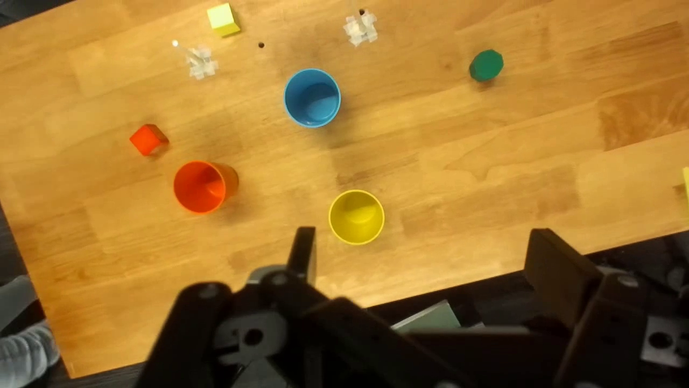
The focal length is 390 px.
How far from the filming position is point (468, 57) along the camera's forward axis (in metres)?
0.585

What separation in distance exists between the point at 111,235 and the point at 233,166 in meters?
0.250

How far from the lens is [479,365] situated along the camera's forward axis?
85mm

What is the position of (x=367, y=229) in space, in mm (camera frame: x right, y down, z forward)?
(34, 51, 604)

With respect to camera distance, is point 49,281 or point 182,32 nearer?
point 182,32

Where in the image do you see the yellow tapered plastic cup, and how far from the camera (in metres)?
[357,216], 0.633 metres

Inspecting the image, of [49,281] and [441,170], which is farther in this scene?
[49,281]

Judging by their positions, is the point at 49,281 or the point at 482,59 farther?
the point at 49,281

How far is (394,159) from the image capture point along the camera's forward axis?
616 millimetres

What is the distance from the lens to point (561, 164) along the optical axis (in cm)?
59.8

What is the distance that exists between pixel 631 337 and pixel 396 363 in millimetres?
53

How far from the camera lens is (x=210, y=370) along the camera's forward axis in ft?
0.281

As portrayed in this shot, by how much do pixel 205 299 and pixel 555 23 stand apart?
64.0 cm

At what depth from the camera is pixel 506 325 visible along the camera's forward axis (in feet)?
4.589

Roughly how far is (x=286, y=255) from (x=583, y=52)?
1.787ft

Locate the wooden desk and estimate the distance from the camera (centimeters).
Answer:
[484,188], 61.2 centimeters

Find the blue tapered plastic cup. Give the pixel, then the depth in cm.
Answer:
[312,98], 60.6 cm

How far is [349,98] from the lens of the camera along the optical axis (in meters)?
0.608

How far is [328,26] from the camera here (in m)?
0.594

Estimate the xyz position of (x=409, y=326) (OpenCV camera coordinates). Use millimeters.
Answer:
(165, 333, 1011)
